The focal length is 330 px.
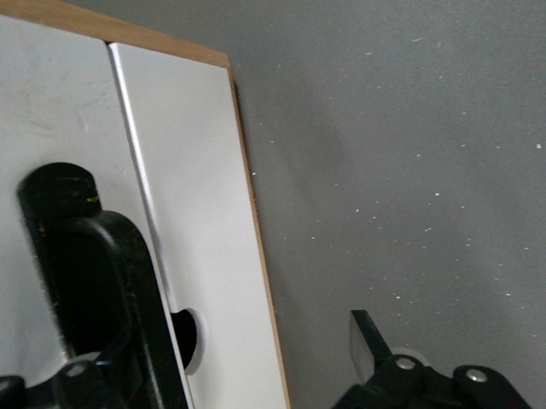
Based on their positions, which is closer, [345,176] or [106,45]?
[106,45]

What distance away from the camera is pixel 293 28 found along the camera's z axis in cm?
23.2

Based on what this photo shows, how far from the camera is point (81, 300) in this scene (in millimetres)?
134

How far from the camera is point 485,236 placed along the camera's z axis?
216mm

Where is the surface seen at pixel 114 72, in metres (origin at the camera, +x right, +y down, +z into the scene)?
(-0.078, -0.065, 0.158)

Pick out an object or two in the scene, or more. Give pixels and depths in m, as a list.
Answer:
- handle (102, 290): 0.134 m

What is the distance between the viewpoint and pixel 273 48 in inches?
9.49

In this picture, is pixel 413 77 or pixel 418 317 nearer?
pixel 413 77

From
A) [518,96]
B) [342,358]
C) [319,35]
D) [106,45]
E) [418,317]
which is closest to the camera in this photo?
[106,45]

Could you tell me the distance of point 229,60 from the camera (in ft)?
0.844

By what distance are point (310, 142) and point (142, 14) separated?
0.184 metres

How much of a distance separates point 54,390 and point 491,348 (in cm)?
26.1

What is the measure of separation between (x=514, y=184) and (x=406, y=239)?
0.074 meters

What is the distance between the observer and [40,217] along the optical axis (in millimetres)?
126

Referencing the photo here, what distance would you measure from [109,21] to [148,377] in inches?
6.49

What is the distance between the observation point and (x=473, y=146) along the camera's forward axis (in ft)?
0.676

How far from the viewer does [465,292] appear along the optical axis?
0.230 meters

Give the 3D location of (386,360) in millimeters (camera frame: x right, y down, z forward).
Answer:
(37, 52, 111)
